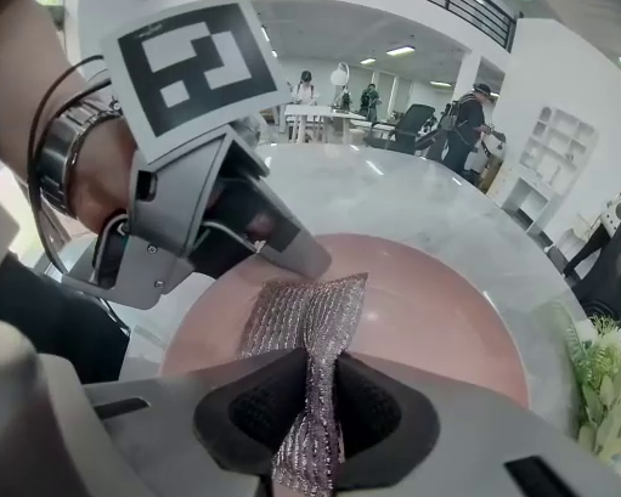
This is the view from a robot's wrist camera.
- How far back from the lens is the surface at (421, 161), in millimetres?
- 533 millimeters
- Find a pink plate and give the pixel. If it isn't there, say 'N/A'.
- (446, 322)
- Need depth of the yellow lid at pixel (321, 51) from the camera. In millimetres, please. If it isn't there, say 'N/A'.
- N/A
